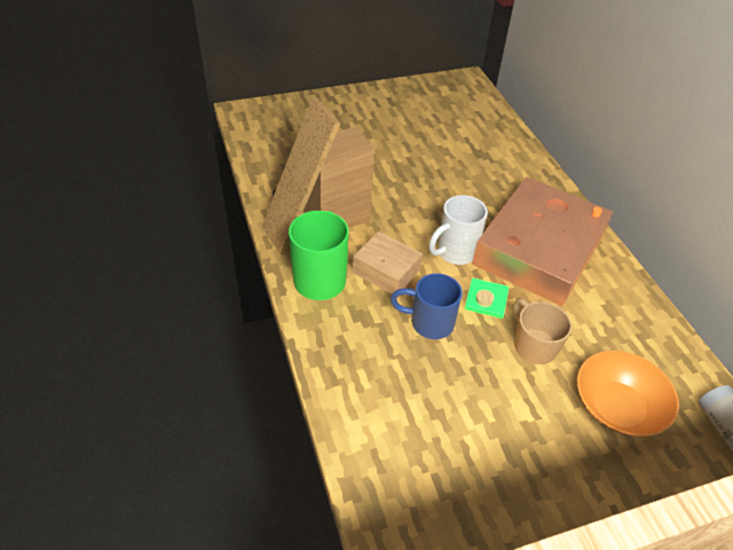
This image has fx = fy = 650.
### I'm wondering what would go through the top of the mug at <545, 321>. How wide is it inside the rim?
2.8 inches.

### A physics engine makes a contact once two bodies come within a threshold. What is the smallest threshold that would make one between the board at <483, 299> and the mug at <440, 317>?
1.0 inches.

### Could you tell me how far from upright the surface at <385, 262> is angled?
89 deg.

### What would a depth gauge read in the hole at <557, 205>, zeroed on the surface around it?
0.4 inches.

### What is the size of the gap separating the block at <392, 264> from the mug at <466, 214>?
0.6 inches.

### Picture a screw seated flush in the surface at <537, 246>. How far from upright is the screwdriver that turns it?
0 deg.

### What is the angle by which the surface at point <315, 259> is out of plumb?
0 deg.

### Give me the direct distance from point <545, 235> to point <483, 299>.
6.5 inches.

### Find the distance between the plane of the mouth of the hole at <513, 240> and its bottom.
0.7 inches.

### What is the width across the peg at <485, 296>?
1.1 inches.

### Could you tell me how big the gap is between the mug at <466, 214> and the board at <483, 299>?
1.6 inches.

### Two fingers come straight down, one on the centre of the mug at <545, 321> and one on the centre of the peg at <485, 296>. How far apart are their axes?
4.3 inches.

